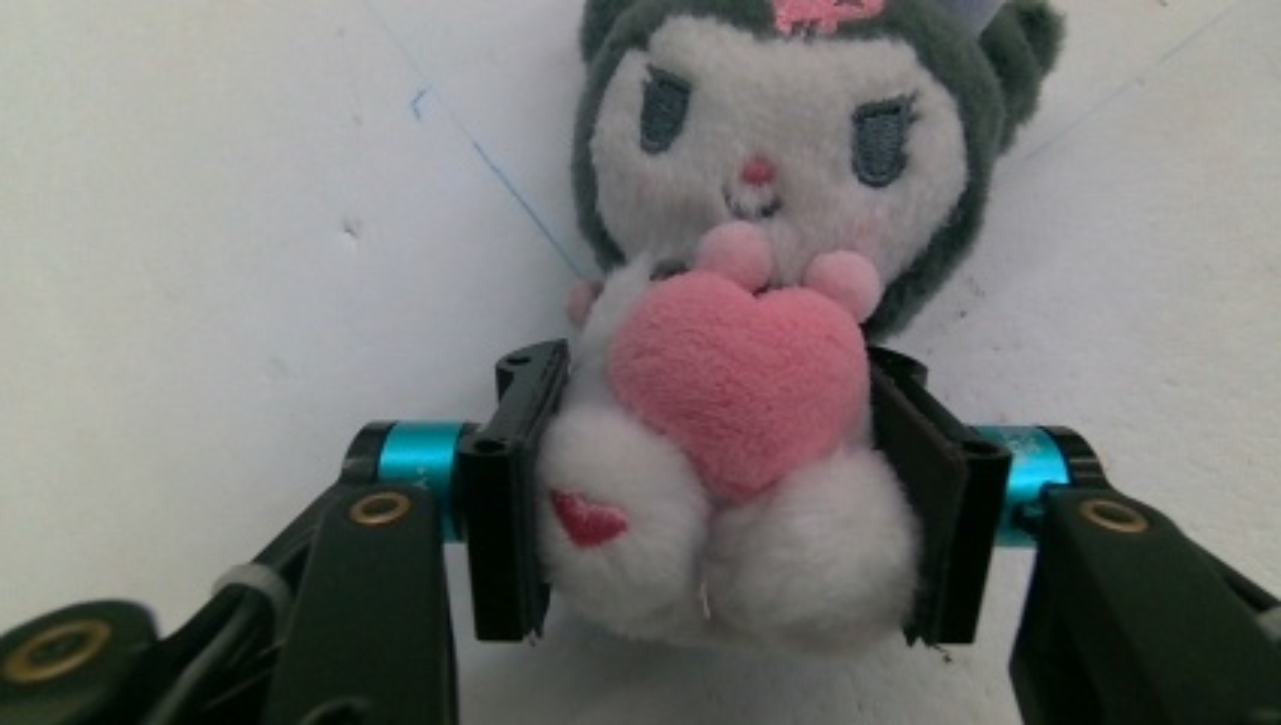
Can I get the width of the pink heart @ (735,367)?
1. 25 mm
2. 13 mm
=> 1.
Camera-to-pink heart @ (735,367) range?
1. 274 mm
2. 134 mm
3. 65 mm
=> 3.
How much distance lies between the pink heart @ (735,367) and the plush toy @ (799,125), point to point?
1. 89 mm
2. 60 mm
3. 40 mm
=> 3.
